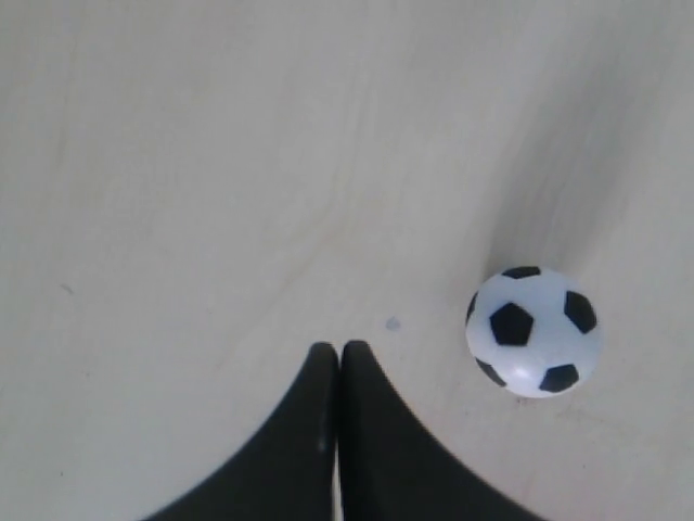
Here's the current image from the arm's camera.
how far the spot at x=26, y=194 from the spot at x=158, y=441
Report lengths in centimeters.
8.0

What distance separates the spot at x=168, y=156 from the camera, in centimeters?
14.9

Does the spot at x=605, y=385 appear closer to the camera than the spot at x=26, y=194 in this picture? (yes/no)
no

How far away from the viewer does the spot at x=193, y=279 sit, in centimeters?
15.5

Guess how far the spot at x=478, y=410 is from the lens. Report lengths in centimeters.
17.4

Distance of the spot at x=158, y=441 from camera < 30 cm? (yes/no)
yes

